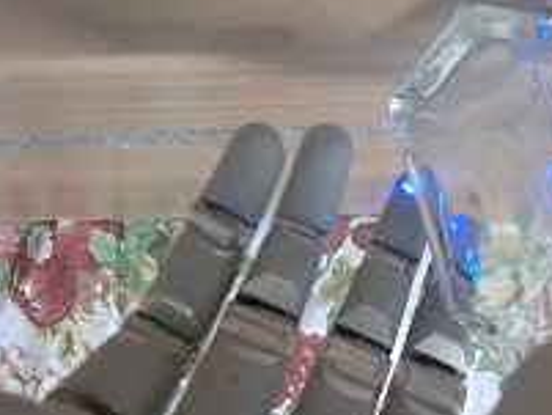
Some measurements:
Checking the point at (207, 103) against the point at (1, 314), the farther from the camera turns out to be the point at (1, 314).
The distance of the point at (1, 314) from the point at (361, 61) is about 50 cm.
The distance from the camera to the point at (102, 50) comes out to 19 cm.
